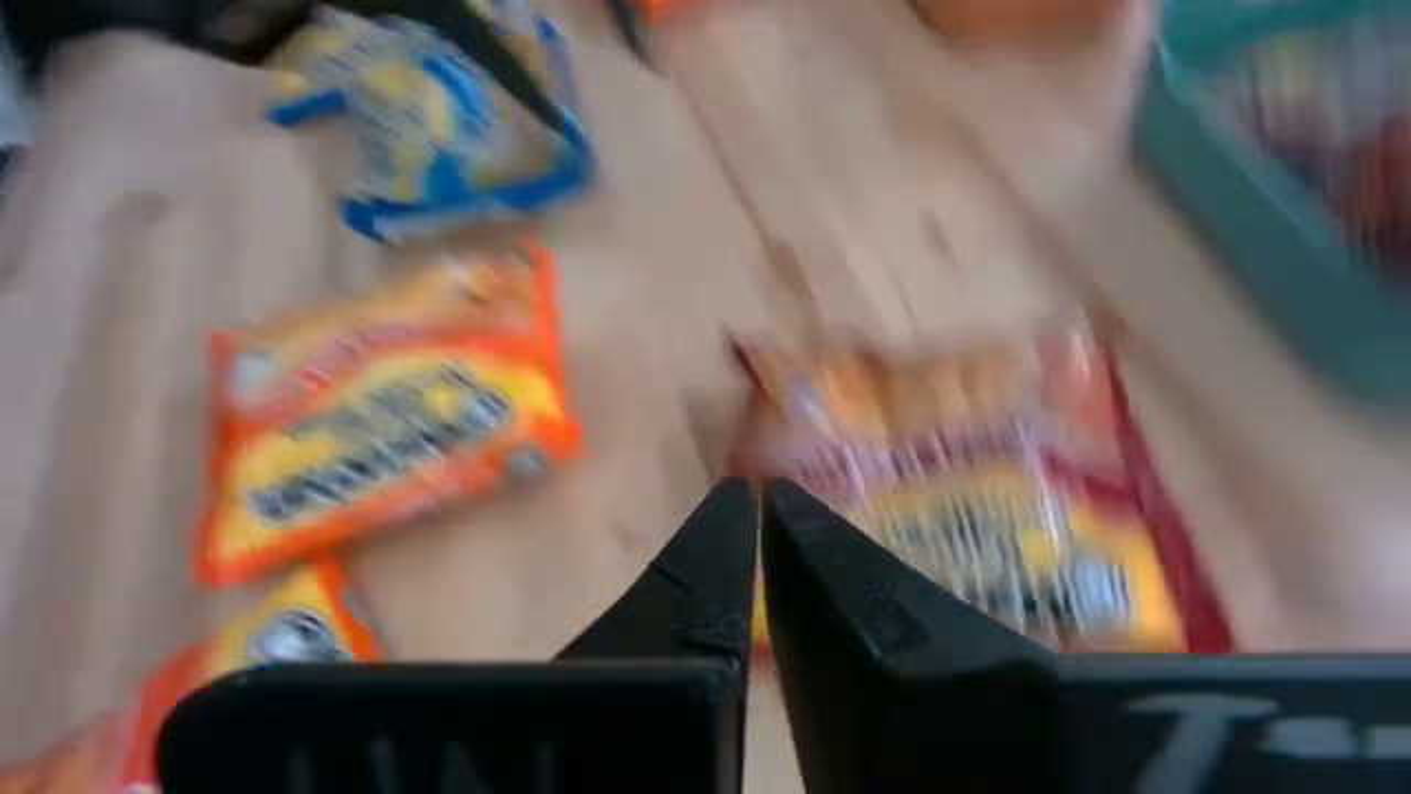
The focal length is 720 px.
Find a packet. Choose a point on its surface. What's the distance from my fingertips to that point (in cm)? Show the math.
Where the fingertips would meet: pixel (772, 514), depth ≈ 10.9 cm
Packet: pixel (389, 404), depth ≈ 24.5 cm
Ahead = object depth - fingertip depth = 24.5 - 10.9 = 13.6 cm
Right of the fingertips ≈ -11.8 cm
Down from the fingertips ≈ -1.4 cm
Straight-line distance = √(ahead² + right² + down²) = √(13.6² + (-11.8)² + (-1.4)²) = 18.1 cm
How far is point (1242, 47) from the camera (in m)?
0.30
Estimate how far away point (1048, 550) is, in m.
0.20
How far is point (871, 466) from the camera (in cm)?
22.5
